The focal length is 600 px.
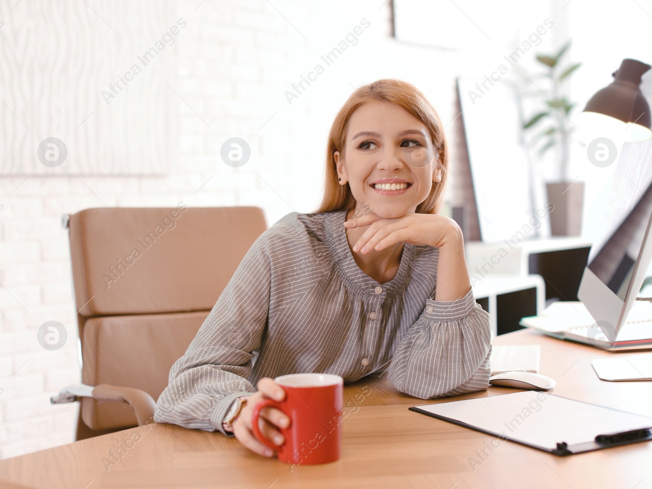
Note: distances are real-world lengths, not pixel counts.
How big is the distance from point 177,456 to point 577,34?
14.4 ft

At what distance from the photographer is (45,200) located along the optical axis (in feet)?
7.03

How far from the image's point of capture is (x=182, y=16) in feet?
8.06

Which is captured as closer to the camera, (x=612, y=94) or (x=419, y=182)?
(x=419, y=182)

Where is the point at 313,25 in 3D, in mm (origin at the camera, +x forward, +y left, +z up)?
(2965, 61, 1087)

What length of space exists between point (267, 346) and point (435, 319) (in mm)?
322

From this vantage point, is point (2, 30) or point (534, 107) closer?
point (2, 30)

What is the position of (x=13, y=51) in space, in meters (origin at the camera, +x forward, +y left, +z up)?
(2.02, 1.06, 0.65)

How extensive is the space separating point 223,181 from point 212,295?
1.18 m

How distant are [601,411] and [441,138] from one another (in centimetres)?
64

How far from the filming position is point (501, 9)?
3.88m

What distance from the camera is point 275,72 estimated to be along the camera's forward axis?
2.83 meters

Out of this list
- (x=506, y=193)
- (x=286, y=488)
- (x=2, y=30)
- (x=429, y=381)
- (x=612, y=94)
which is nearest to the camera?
(x=286, y=488)

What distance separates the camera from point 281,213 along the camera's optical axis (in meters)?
2.91

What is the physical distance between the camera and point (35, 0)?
2.06 m

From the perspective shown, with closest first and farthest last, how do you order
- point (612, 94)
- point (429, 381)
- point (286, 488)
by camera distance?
point (286, 488), point (429, 381), point (612, 94)

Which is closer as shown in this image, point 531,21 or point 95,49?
point 95,49

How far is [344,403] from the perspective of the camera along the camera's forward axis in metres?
0.98

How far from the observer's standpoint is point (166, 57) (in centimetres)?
241

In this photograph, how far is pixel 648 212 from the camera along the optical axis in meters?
1.07

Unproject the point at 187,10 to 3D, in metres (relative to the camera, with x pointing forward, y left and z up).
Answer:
(2.47, 0.57, 0.97)

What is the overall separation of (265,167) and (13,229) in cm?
114

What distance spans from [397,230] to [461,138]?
2.73 meters
